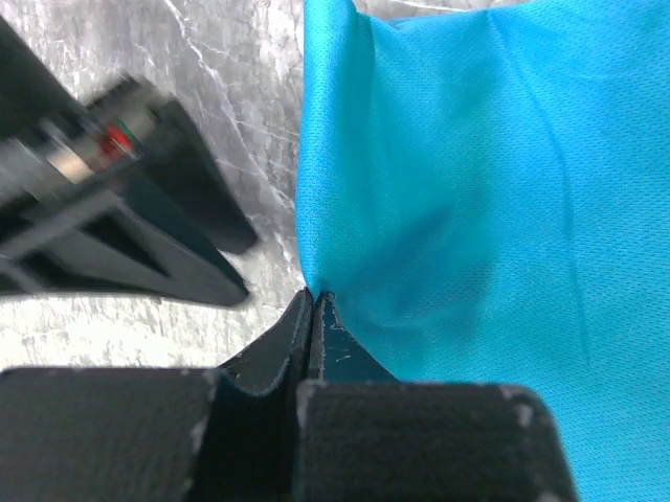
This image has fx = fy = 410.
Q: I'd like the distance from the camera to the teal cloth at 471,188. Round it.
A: Approximately 18cm.
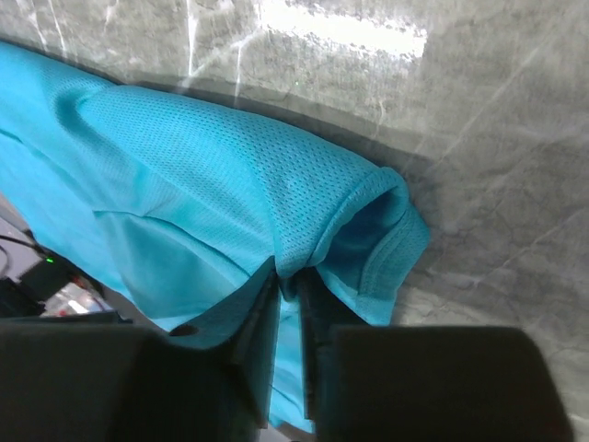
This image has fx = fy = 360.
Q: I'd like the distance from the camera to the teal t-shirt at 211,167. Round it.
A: Approximately 13cm.
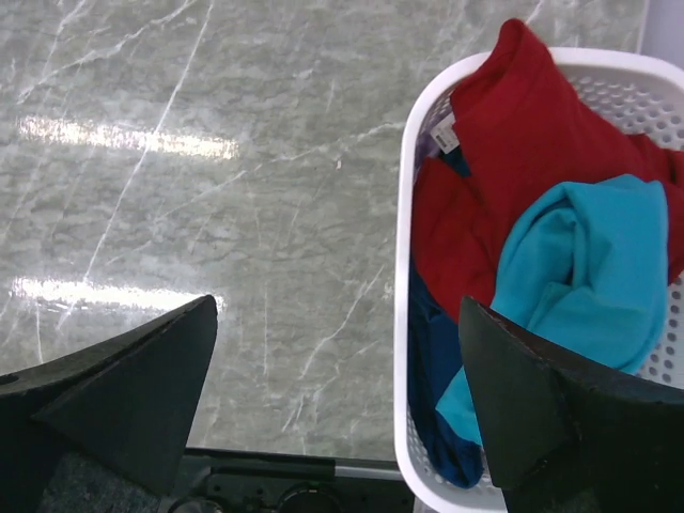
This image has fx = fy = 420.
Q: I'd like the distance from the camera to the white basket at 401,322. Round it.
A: Approximately 30cm.
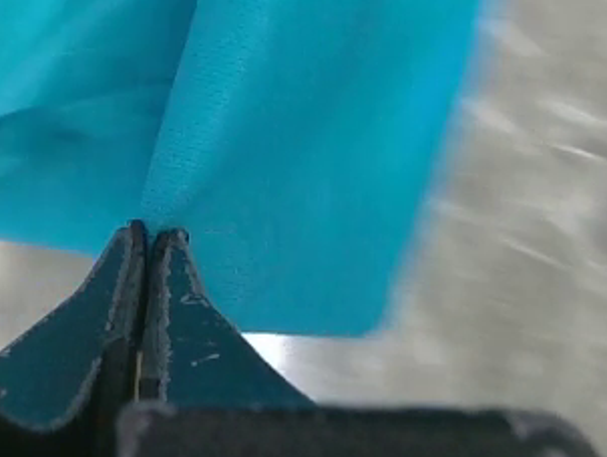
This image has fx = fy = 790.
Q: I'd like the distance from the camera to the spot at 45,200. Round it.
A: Approximately 25cm.
